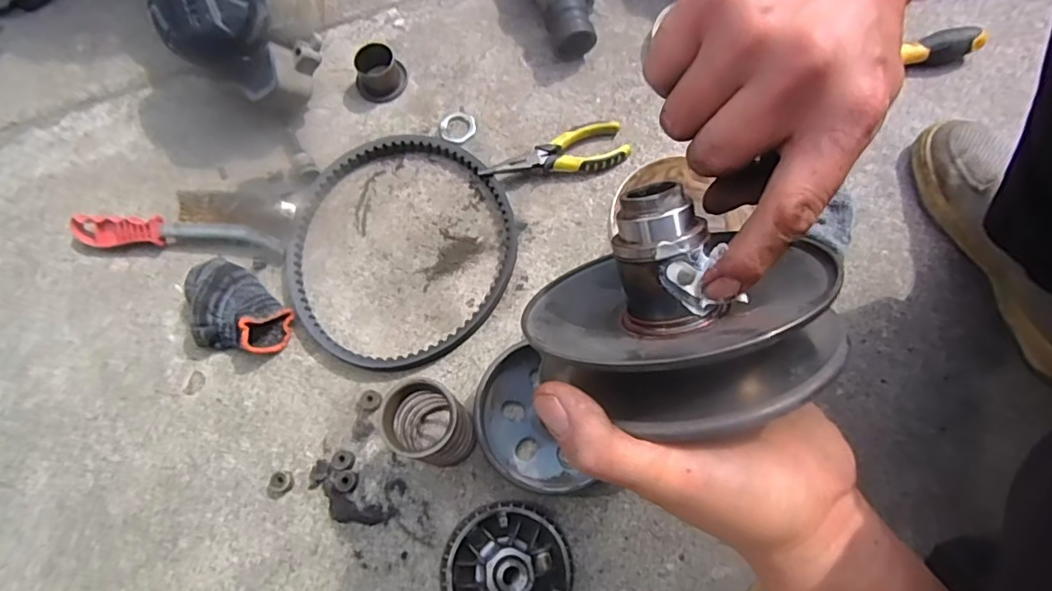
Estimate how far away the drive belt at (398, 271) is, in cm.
57.6
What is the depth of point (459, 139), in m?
0.633
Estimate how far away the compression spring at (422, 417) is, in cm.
46.9
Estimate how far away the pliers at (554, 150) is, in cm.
60.6
